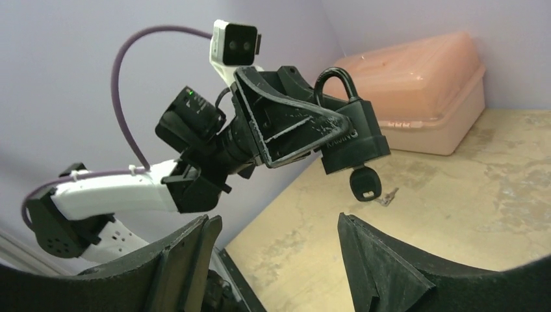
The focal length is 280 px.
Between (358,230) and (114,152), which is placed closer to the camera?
(358,230)

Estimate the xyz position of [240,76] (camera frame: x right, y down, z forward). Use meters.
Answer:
(-0.037, -0.078, 0.265)

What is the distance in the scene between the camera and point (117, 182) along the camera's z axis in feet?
1.289

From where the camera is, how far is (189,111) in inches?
12.52

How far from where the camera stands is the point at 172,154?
2.521 ft

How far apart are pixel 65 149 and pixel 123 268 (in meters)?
0.744

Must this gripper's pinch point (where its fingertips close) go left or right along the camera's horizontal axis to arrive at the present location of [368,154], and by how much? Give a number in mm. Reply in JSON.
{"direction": "right", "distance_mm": 69}

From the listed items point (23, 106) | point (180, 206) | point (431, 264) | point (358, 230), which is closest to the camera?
point (431, 264)

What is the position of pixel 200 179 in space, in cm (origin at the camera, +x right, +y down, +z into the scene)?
(-9.9, 2.5, 34.8)

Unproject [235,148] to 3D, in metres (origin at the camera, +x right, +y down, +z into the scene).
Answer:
(-0.051, -0.012, 0.320)

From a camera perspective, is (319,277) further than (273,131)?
Yes

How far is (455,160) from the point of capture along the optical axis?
62.0 centimetres

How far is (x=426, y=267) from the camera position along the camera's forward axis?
79 millimetres

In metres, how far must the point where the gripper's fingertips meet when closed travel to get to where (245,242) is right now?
0.708

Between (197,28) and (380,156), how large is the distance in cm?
69.1

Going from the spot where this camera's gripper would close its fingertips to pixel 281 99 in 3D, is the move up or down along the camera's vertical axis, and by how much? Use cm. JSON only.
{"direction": "up", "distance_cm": 8.9}

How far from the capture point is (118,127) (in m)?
0.700

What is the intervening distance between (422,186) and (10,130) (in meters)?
0.906

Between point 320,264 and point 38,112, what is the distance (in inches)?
27.90

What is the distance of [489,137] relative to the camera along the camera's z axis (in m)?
0.615

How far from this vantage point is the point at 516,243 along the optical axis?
434 millimetres

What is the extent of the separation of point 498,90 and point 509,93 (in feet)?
0.076

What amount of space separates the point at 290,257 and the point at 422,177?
357 mm

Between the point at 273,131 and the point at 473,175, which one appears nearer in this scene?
the point at 273,131

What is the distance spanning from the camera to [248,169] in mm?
355

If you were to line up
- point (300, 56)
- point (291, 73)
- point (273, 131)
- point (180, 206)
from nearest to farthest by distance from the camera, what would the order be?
point (273, 131), point (291, 73), point (180, 206), point (300, 56)

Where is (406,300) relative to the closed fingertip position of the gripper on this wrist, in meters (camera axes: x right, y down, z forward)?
(0.035, 0.001, -0.074)
